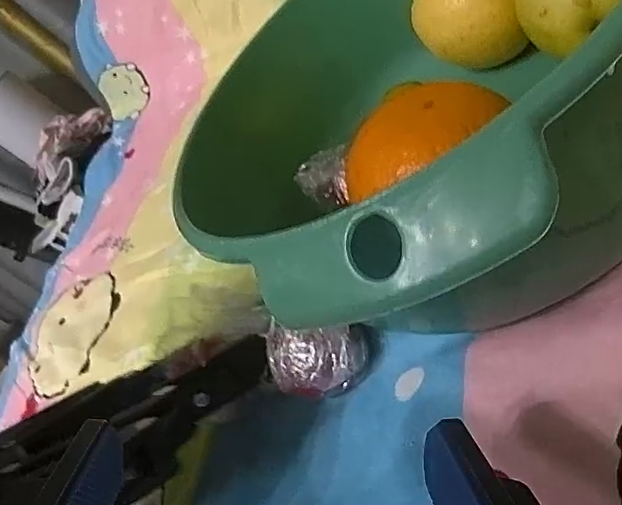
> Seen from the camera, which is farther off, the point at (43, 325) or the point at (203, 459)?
The point at (43, 325) is further.
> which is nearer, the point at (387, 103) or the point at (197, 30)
The point at (387, 103) is in front.
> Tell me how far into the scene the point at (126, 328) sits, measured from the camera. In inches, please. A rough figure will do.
Somewhere near 15in.
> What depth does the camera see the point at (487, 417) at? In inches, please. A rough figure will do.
Around 6in.
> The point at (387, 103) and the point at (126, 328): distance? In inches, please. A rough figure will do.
Just about 11in.
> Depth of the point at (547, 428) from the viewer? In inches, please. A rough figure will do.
Depth: 5in.
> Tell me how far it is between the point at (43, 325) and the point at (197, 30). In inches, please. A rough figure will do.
14in
